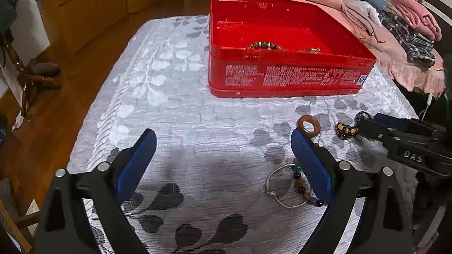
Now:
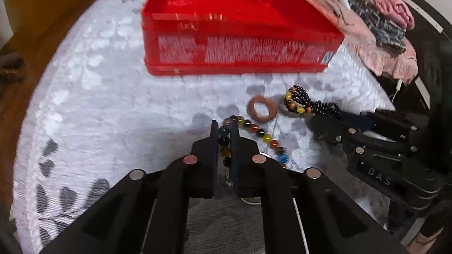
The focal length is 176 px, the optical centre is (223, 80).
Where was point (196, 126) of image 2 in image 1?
[257, 140]
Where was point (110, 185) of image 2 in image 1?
[180, 189]
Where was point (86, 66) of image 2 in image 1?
[149, 85]
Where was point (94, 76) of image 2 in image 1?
[160, 94]
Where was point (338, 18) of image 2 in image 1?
[371, 35]
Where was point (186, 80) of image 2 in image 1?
[245, 101]
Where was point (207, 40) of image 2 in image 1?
[267, 68]
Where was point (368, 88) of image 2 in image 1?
[398, 105]
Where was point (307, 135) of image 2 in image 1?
[344, 147]
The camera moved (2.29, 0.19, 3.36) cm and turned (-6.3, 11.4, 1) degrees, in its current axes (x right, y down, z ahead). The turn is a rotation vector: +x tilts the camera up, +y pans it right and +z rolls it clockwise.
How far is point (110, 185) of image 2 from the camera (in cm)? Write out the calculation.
Match in image 1: (180, 189)
Lens distortion: too large to triangulate
Depth ≈ 9.2 cm
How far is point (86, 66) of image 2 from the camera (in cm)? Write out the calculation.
Match in image 1: (149, 85)
Lens distortion: too large to triangulate
Depth ≈ 15.9 cm
